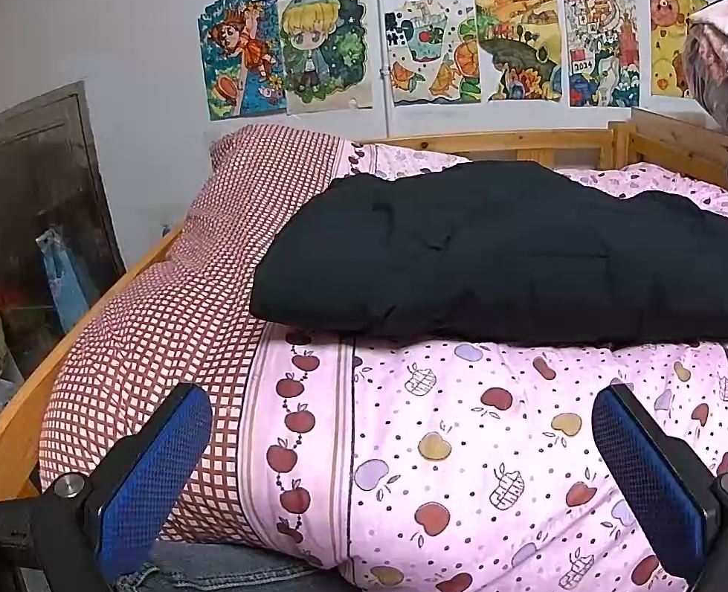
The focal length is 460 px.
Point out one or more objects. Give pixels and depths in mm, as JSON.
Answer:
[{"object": "black garment", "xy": [528, 251], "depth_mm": 305}, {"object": "pink quilt", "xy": [484, 453], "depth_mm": 255}]

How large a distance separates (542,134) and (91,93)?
1.472 meters

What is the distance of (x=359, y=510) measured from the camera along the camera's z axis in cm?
23.9

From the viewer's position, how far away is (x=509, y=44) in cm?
113.4

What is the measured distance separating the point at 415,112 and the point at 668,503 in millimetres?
1315

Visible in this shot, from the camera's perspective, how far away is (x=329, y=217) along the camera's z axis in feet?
1.222

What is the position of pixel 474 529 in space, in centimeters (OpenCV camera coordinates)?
(5.8, 13.2, 22.9)

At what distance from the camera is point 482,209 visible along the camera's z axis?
0.354 meters

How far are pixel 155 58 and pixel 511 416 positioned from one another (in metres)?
1.440

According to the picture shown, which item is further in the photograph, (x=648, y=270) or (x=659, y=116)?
(x=659, y=116)

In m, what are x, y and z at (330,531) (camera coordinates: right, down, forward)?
(-0.021, 0.136, 0.241)

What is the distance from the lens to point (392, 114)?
1255 millimetres

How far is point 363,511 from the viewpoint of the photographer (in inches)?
9.37

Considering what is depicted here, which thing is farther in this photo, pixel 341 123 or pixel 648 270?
pixel 341 123

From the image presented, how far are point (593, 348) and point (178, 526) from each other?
0.345 m

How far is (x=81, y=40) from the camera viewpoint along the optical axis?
115.8 centimetres

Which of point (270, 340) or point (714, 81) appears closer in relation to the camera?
point (270, 340)

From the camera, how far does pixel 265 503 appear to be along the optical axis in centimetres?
25.7
